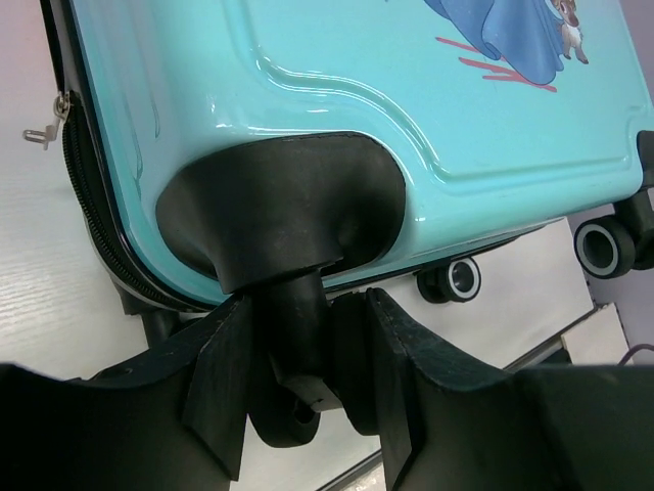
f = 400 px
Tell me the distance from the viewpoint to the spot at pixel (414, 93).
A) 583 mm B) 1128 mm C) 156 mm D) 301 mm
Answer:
C)
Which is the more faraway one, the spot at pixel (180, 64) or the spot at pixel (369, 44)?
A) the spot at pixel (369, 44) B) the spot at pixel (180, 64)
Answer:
A)
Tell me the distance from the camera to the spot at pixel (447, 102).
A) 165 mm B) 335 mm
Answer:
A)
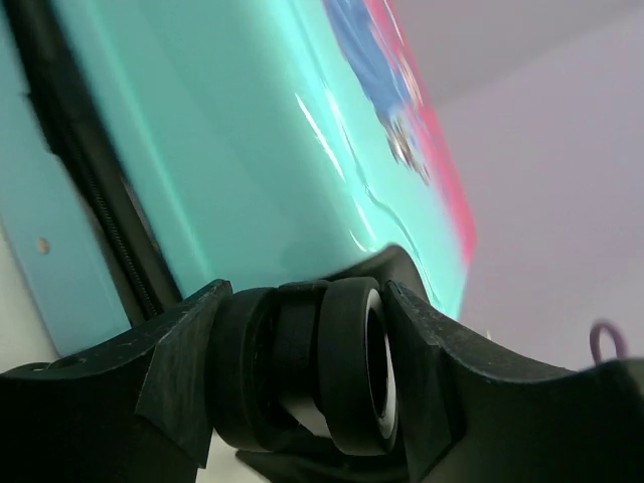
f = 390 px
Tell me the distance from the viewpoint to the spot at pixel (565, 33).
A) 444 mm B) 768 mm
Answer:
B)
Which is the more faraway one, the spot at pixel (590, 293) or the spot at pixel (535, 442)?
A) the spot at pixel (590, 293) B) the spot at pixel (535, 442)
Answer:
A)
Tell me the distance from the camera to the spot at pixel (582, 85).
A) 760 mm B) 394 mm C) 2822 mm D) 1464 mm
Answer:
A)
